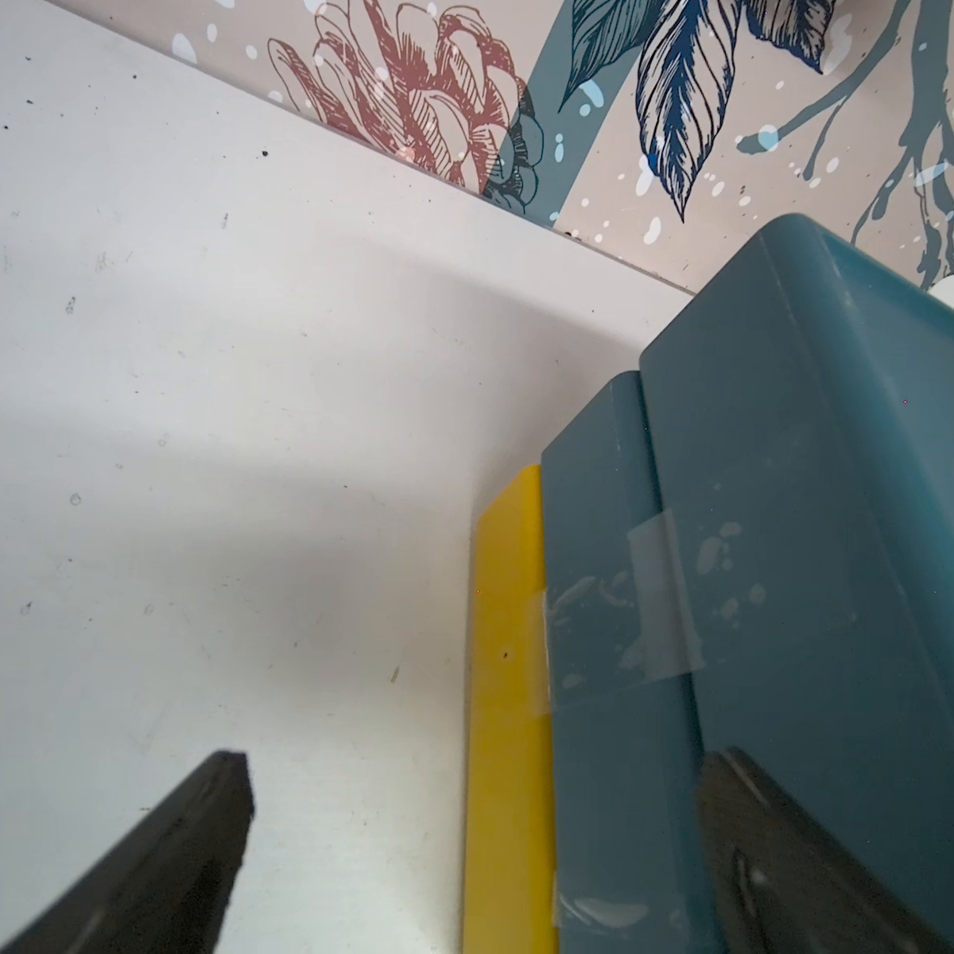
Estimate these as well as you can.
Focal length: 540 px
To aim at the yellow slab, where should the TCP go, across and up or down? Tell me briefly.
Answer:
Shift 1.4cm right and 12.3cm down.
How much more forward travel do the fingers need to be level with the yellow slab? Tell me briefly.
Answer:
Roughly 7.3cm.
